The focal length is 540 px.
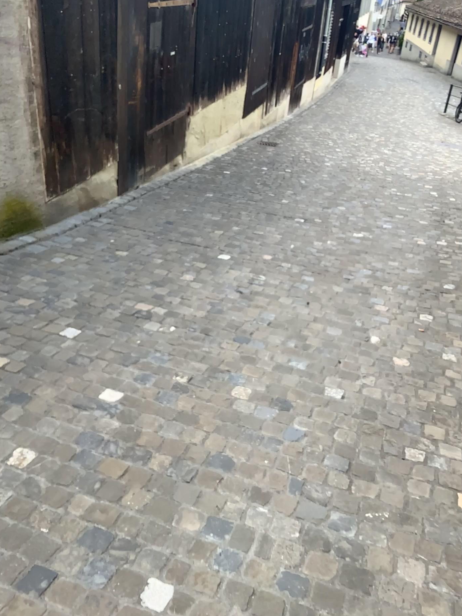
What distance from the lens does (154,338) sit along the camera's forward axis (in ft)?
9.81

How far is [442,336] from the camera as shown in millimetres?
3325

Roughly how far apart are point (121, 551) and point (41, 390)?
3.21 feet

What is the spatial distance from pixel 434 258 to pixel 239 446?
10.4 feet

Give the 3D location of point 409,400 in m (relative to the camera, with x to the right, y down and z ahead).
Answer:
(0.87, 0.45, 2.64)

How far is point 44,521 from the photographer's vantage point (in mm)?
1764

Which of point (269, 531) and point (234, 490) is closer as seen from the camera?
point (269, 531)

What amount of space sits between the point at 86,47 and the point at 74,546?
4.04 m

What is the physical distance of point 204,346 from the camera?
2.97m

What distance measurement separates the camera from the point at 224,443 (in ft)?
7.30

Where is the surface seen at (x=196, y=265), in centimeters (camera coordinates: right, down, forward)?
(-26, -32, 411)

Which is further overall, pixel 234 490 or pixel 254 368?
pixel 254 368

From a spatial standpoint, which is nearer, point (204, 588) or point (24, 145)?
point (204, 588)

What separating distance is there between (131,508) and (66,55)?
3675 millimetres

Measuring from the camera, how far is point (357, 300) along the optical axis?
377 cm

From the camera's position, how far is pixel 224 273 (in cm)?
403

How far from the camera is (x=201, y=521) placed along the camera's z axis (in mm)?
1828

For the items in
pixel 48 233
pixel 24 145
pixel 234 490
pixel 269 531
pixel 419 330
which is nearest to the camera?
pixel 269 531

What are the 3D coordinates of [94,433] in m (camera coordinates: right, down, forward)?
(-0.56, 0.51, 2.19)

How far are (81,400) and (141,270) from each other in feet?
5.50

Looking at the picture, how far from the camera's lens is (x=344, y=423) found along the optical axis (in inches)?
95.5

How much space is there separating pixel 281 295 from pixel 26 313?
65.8 inches

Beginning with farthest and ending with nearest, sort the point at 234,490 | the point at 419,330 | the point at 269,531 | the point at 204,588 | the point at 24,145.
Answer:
the point at 24,145, the point at 419,330, the point at 234,490, the point at 269,531, the point at 204,588
